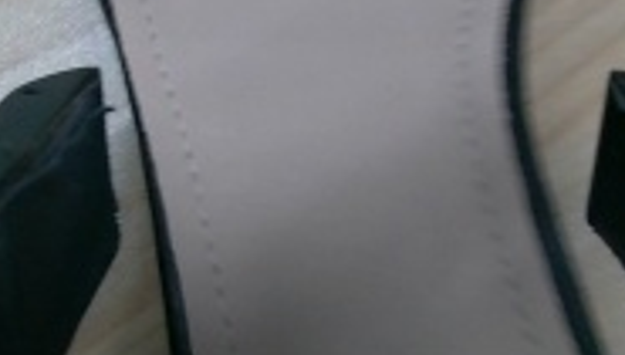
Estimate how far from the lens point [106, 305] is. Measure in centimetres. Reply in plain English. Point [106, 305] lies at roughly 12.4 centimetres from the camera.
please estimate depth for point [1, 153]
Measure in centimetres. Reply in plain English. The depth of point [1, 153] is 7.7 centimetres.
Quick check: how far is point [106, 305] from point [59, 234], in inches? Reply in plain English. A string stretched from point [106, 305] to point [59, 234] would measure 1.7 inches.
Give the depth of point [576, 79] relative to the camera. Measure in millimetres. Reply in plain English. Point [576, 79] has a depth from the camera of 127 millimetres.
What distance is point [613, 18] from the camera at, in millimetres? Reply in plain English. The camera sees point [613, 18] at a depth of 127 millimetres.
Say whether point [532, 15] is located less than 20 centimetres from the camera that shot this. Yes
